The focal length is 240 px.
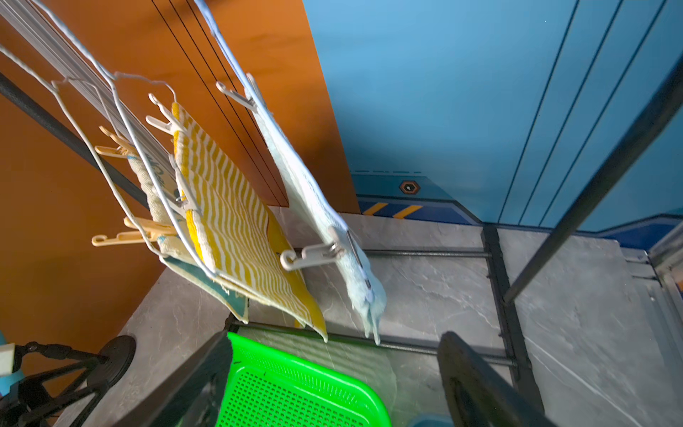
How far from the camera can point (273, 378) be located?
0.48 meters

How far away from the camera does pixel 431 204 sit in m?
0.56

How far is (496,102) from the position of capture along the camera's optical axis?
363 millimetres

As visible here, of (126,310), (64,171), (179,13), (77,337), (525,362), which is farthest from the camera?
(126,310)

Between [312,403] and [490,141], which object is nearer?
[490,141]

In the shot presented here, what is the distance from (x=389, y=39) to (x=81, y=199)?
2.598 ft

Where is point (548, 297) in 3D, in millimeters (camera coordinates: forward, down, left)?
(442, 154, -396)

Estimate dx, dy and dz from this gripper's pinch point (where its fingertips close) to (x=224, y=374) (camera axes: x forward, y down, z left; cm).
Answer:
(-0.6, 0.7, 4.2)

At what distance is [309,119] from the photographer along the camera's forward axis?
49.1 centimetres

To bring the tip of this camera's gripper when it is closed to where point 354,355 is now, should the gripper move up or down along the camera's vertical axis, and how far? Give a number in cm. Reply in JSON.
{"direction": "down", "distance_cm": 21.8}

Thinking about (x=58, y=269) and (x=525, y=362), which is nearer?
(x=525, y=362)

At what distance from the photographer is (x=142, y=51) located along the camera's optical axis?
493mm

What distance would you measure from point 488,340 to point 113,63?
0.95 meters

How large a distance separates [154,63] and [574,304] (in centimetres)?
92.8

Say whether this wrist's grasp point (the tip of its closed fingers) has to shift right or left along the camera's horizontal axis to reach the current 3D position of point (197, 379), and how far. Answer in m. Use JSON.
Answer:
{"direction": "left", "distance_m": 0.043}

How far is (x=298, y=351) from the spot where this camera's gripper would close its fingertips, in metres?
0.47

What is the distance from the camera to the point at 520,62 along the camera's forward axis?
0.32 meters

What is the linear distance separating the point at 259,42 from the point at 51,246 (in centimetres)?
66.2

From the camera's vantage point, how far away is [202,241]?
0.24 m

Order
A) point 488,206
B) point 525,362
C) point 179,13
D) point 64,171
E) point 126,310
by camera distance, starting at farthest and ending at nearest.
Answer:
1. point 126,310
2. point 64,171
3. point 488,206
4. point 179,13
5. point 525,362

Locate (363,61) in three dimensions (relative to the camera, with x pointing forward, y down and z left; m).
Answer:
(0.377, -0.215, -0.046)

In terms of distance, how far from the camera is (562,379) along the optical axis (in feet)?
1.22

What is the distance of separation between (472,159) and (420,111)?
134 millimetres

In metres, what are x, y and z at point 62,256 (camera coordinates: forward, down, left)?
(0.580, 0.108, 0.662)

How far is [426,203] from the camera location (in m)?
0.56

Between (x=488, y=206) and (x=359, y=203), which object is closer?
(x=488, y=206)

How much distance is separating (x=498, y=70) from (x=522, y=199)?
263 millimetres
